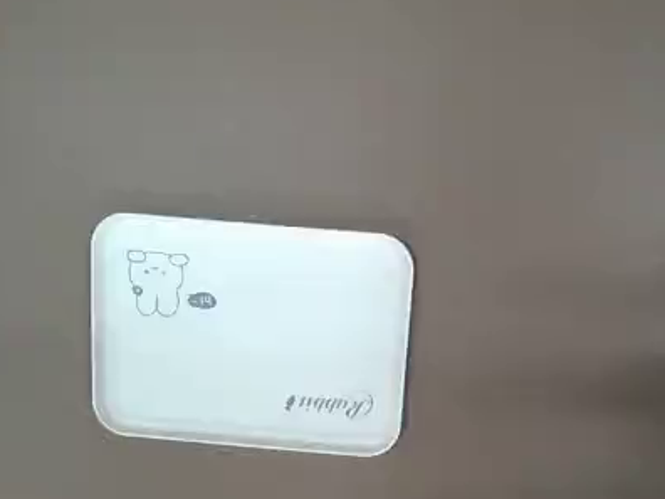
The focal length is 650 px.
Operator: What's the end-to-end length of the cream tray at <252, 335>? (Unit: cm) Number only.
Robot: 31.3
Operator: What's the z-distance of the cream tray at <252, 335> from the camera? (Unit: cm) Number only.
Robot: 63.9
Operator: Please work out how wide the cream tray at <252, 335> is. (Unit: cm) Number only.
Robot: 22.2
